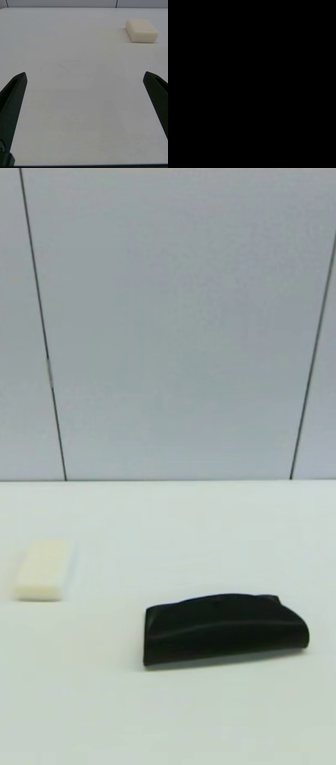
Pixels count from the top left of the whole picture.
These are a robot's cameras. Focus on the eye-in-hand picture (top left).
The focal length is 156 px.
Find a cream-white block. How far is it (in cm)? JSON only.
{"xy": [142, 31], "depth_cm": 37.1}
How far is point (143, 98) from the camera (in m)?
0.254
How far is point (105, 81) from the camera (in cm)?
28.3
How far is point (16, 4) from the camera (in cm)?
56.5
